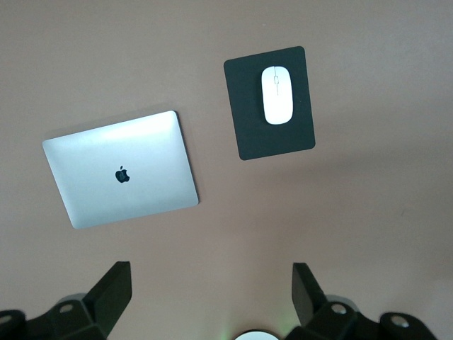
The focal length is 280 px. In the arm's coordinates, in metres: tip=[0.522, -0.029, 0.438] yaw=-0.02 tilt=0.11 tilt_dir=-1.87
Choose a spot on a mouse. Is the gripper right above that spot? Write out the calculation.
Mouse: at (277, 95)
Where the gripper would land: (230, 162)
Gap right in the picture ≈ 0.096 m
Gap up in the picture ≈ 0.138 m
Picture right, in the arm's axes = (cos(yaw), sin(yaw)) = (cos(-0.02), sin(-0.02)) = (1.000, -0.020)
Picture up, in the arm's axes = (-sin(yaw), cos(yaw)) = (0.020, 1.000)
Move = gap right × picture right + gap up × picture up = 0.096 × (1.000, -0.020) + 0.138 × (0.020, 1.000) = (0.099, 0.136) m
Target = tip + move = (0.522, -0.029) + (0.099, 0.136) = (0.621, 0.107) m
Distance to move = √(0.099² + 0.136²) = 0.168 m
Lined up (within 0.02 m)? 0.168 ≥ 0.02, so no
